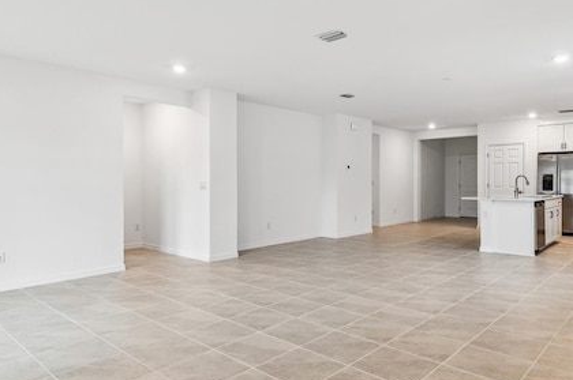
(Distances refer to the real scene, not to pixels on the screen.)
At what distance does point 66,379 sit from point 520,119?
10059 mm

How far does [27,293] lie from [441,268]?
5138 mm

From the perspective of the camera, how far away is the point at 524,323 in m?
3.62

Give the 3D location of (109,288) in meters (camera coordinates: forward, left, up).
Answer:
(5.00, 2.06, -1.14)

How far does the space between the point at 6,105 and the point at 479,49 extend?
5.27 meters

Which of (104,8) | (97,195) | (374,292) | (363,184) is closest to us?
(104,8)

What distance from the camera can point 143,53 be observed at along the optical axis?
15.1 ft

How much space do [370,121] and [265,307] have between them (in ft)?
21.7

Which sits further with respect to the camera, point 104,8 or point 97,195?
point 97,195

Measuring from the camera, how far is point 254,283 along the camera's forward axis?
201 inches

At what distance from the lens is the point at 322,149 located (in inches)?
358

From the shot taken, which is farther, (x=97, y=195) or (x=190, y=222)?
(x=190, y=222)

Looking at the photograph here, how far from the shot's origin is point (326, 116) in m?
9.03

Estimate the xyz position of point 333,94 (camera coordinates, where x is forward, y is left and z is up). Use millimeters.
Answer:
(6736, -773, 1562)

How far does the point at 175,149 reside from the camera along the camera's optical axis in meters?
7.09

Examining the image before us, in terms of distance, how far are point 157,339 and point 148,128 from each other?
16.7ft

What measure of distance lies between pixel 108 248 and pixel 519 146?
9085mm

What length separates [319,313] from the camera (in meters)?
3.95

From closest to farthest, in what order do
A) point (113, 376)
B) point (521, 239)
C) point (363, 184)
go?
point (113, 376)
point (521, 239)
point (363, 184)

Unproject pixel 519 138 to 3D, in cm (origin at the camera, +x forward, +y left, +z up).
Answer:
(974, -556, 124)

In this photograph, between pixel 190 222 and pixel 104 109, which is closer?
pixel 104 109

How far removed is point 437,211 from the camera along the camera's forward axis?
43.1 feet

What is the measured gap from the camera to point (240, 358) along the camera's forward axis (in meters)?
3.00
